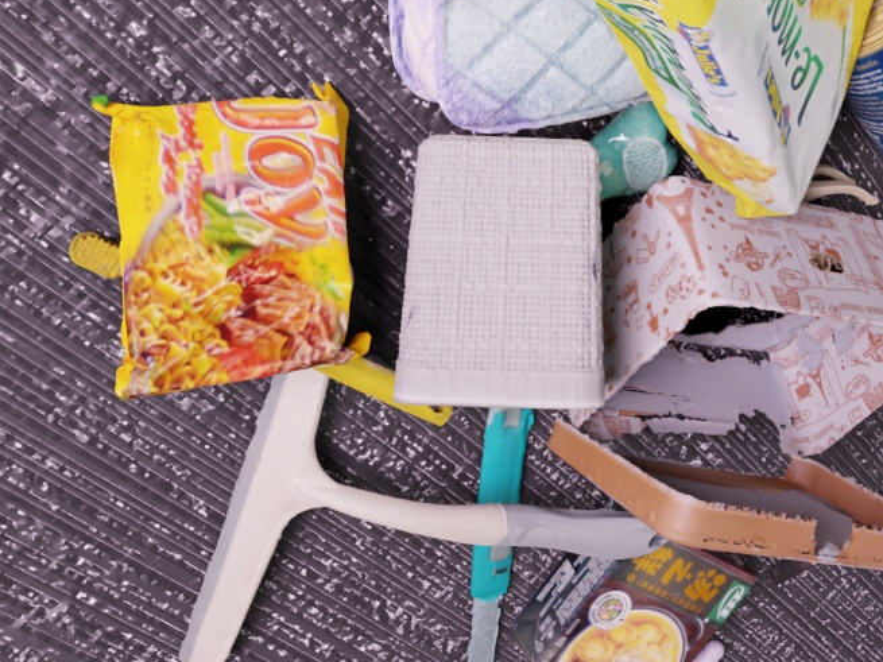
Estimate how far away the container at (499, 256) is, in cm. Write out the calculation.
Opposite edges: (499, 136), (499, 408)
Real span parallel to the image plane ≈ 12.2 cm
Span in the image = 408 - 136 = 272 px
Focal length ≈ 1240 px
Depth = focal length × real span / span in the image = 1240 × 12.2 / 272 = 55.6 cm
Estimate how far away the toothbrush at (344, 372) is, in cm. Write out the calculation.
Opposite edges: (70, 240), (453, 411)
Real span parallel to the image plane ≈ 19.1 cm
Span in the image = √((453 - 70)² + (411 - 240)²) = 419 px
Depth = focal length × real span / span in the image = 1240 × 19.1 / 419 = 56.5 cm
